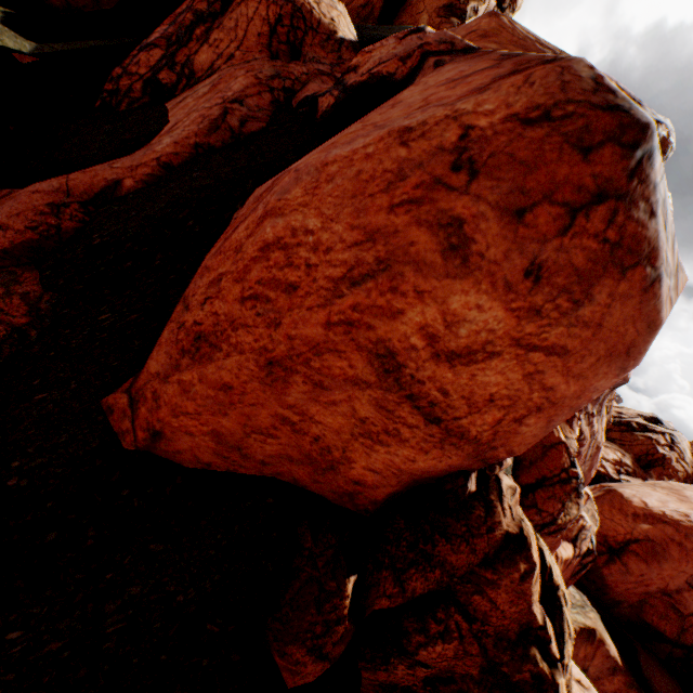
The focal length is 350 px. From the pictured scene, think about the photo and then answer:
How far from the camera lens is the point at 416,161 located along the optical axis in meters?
2.42

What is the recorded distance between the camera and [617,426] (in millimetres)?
36531

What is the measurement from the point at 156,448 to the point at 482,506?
10.7 feet

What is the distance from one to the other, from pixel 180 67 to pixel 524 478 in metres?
10.1

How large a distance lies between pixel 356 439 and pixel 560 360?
5.68 ft

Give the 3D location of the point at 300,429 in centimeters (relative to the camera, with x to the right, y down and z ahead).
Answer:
(-41, 74, 310)

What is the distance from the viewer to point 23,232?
5.13m

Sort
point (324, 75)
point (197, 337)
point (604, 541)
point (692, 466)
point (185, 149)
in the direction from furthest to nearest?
point (692, 466), point (604, 541), point (324, 75), point (185, 149), point (197, 337)

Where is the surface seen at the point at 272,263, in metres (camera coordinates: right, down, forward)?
(-0.60, -0.67, 2.78)

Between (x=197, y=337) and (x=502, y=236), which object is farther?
(x=197, y=337)

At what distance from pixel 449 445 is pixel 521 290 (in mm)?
1412

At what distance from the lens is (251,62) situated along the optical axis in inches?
260

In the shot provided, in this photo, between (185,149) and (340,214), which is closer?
(340,214)

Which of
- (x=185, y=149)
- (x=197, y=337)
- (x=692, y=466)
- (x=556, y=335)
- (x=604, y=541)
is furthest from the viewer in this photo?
(x=692, y=466)

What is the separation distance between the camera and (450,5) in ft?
48.9

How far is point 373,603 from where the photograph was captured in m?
3.12

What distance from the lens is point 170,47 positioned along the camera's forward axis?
7.46 m

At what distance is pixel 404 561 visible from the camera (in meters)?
3.19

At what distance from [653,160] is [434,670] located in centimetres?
434

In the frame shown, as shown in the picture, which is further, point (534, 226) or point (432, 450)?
point (432, 450)

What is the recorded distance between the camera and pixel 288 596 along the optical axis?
10.2ft

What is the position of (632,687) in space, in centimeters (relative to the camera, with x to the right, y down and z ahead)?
(1425, 1694, 1723)

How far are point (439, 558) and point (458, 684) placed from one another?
110 centimetres
